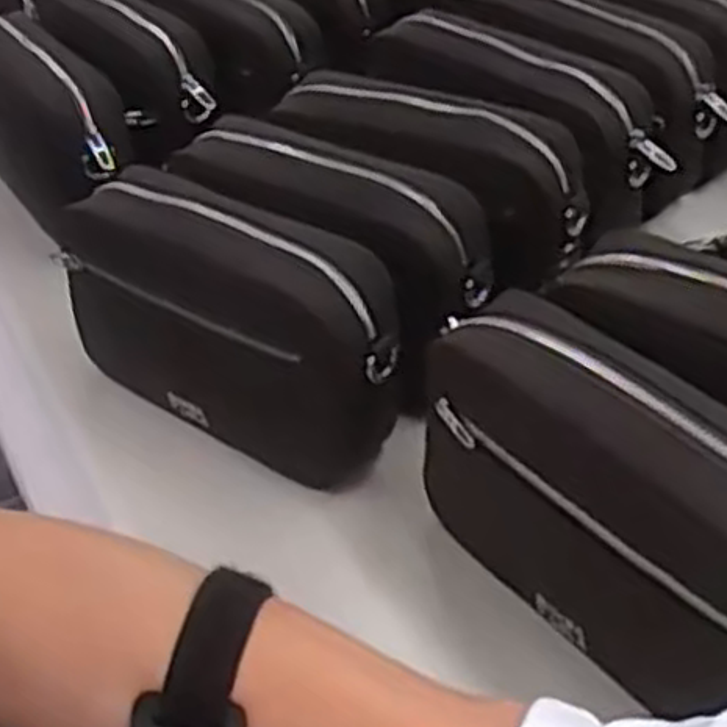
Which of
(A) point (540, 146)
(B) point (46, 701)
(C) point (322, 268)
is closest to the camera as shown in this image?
(B) point (46, 701)

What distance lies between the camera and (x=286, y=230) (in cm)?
52.9

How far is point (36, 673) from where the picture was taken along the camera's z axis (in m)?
0.34

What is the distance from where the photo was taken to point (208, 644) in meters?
0.35

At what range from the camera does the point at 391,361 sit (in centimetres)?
51.8

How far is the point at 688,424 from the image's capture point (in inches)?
16.51

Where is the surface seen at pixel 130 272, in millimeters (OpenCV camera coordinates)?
(-120, -47, 547)

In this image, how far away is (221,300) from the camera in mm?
527

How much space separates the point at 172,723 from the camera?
0.34 metres

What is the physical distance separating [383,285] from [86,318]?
17.8 centimetres

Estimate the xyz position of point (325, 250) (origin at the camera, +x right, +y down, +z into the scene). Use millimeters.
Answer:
(-18, -55, 522)

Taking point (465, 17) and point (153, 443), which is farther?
point (465, 17)

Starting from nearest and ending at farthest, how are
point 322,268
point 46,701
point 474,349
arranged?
point 46,701 < point 474,349 < point 322,268

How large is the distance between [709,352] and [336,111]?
259 mm

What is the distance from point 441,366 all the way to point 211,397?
0.478ft

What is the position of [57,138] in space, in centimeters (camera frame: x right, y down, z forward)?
(-20.0, -14.7, 68.1)

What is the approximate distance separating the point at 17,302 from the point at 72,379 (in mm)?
90

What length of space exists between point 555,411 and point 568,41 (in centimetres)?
32.0

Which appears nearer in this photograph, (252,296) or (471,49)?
(252,296)

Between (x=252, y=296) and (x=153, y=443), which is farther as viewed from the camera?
(x=153, y=443)

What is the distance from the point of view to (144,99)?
27.61 inches

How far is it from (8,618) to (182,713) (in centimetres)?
6.2

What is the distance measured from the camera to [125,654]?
13.63 inches
